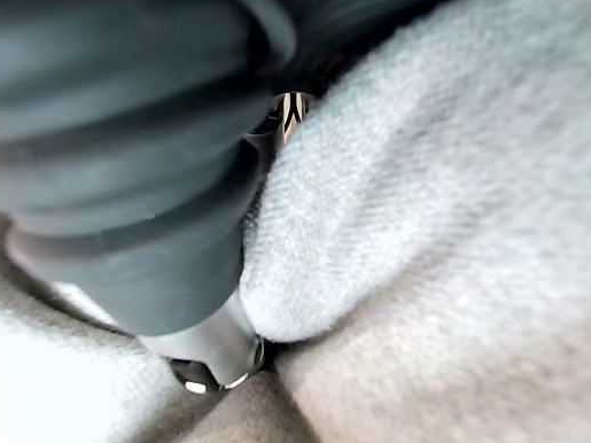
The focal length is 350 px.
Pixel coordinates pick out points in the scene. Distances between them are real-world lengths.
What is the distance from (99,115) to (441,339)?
0.056 meters

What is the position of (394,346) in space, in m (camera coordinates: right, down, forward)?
(0.017, 0.022, 0.060)

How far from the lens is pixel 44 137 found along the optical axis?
0.039 metres

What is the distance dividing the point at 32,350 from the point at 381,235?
0.241ft

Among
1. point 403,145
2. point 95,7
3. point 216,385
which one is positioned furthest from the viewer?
point 216,385

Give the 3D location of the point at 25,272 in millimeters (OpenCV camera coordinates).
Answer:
(-54, 10, 68)

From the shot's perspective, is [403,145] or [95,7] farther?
[403,145]

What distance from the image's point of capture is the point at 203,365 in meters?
0.075

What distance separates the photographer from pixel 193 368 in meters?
0.076

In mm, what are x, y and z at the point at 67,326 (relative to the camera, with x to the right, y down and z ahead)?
(-47, 22, 71)

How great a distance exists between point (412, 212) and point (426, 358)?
2.4 centimetres

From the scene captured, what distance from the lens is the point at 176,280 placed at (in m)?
0.060

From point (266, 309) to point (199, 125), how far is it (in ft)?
0.133

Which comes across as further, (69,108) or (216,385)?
(216,385)

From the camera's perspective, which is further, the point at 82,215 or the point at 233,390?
the point at 233,390

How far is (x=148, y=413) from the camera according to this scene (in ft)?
0.278

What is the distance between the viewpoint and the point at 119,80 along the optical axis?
0.037 m

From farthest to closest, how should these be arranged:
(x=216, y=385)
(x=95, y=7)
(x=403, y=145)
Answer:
(x=216, y=385)
(x=403, y=145)
(x=95, y=7)

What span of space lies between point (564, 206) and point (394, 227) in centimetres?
2.4

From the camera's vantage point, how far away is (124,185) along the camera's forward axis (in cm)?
4.3

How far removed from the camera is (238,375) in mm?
81

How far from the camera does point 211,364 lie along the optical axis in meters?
0.075
